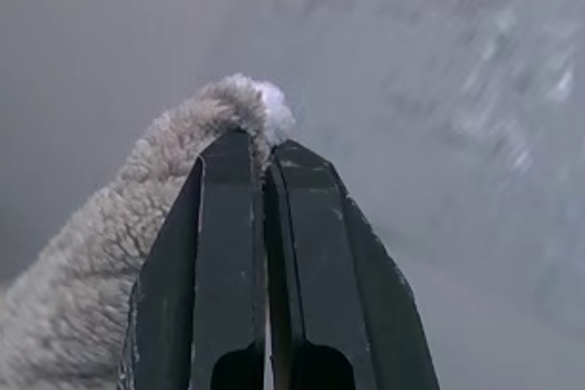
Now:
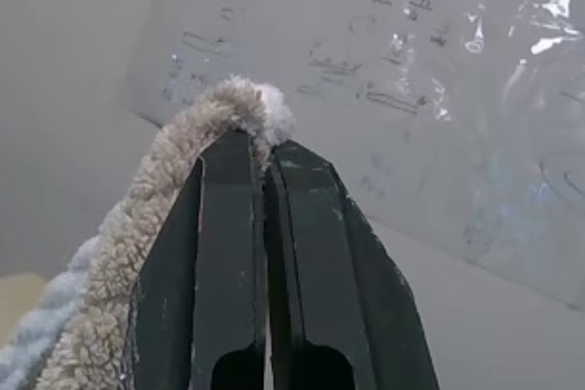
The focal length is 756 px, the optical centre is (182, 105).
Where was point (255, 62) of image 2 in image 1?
[326, 92]
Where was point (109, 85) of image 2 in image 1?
[176, 103]
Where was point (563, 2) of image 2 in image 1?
out of view
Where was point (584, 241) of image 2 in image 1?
out of view
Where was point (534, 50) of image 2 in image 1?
out of view
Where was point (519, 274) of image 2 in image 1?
out of view
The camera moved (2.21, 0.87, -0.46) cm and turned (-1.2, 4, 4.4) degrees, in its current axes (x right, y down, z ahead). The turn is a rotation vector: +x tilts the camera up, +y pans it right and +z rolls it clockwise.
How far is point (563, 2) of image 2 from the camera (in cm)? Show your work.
Match in image 1: out of view, so can't triangulate
Depth by eye ≈ 88.1 cm
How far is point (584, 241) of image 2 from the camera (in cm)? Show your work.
Match in image 1: out of view, so can't triangulate
Depth by eye ≈ 85.4 cm
